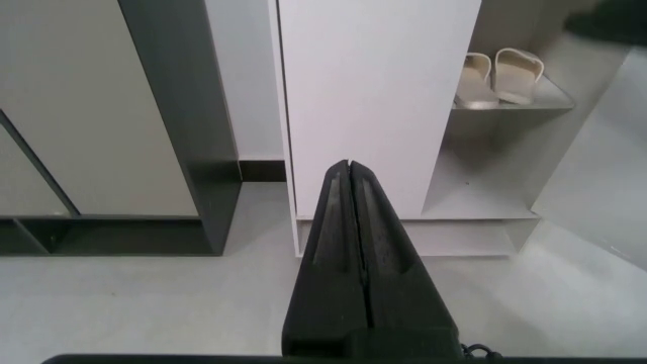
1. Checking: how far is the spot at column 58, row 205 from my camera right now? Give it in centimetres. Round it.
Approximately 64 centimetres.
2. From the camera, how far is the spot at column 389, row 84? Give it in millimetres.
Looks like 460 millimetres.
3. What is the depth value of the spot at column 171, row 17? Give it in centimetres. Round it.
Roughly 51 centimetres from the viewpoint.
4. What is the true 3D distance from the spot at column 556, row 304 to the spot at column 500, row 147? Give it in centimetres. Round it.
Roughly 35 centimetres in a straight line.
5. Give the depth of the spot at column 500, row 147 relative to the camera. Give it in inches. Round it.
30 inches or so.
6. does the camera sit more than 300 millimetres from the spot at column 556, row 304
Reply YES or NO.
YES
